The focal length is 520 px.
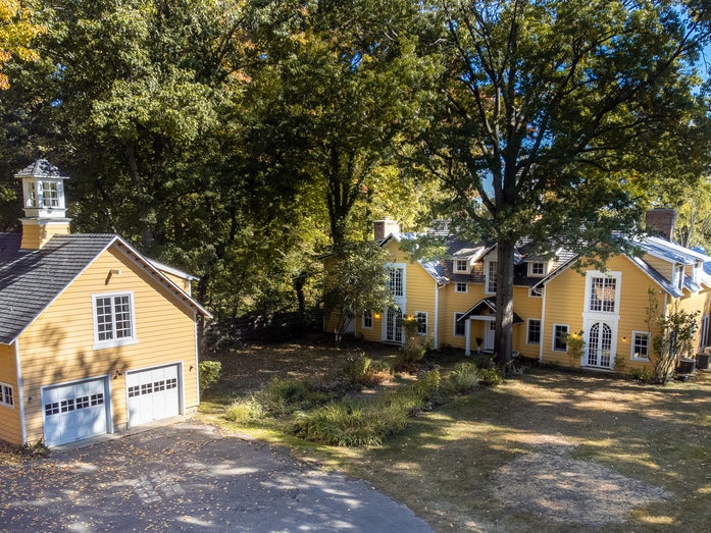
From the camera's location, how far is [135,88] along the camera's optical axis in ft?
63.9

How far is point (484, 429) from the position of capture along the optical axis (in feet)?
52.6

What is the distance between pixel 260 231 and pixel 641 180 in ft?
57.7

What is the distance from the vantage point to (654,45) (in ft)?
60.0

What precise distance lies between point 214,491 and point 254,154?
16.2 metres

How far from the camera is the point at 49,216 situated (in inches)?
649

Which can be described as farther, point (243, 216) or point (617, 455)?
point (243, 216)

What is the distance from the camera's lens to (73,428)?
577 inches

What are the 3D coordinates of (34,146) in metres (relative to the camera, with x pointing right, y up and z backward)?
(-13.66, 5.11, -21.98)

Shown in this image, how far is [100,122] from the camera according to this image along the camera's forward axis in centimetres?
1818

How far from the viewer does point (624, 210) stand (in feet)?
66.4

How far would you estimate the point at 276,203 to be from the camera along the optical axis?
25070 millimetres

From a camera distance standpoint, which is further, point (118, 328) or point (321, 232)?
point (321, 232)

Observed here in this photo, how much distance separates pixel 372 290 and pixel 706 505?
1632 centimetres

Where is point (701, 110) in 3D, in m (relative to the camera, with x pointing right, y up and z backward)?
(12.40, 5.60, -18.72)

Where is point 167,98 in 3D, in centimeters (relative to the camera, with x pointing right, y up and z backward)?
(-700, 627, -1932)

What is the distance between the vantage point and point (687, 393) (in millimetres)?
19814

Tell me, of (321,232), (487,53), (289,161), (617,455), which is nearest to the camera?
(617,455)

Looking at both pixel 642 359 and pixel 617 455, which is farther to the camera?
pixel 642 359

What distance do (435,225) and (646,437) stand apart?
11.0 metres

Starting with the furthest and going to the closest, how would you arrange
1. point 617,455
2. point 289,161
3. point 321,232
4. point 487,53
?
point 321,232
point 289,161
point 487,53
point 617,455

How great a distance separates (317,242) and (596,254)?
16726 millimetres

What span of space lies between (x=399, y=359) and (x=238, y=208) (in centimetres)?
1045
